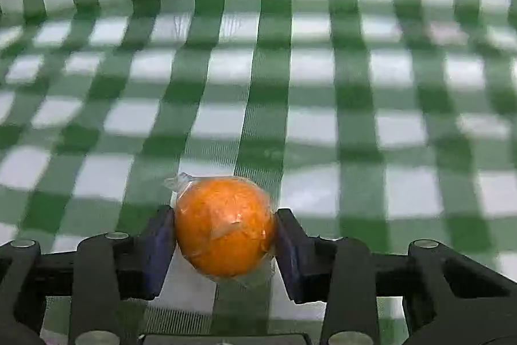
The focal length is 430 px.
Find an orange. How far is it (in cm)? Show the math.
Position in the image: (223, 217)
Endpoints: (224, 177), (224, 277)
Apparent size = 277 - 177 = 100 px
Actual size ≈ 3.2 cm
Distance = focal length * actual size / apparent size = 430 * 3.2 / 100 = 13.8 cm
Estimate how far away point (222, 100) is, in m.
0.30
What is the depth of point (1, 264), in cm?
8.0
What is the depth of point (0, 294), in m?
0.07
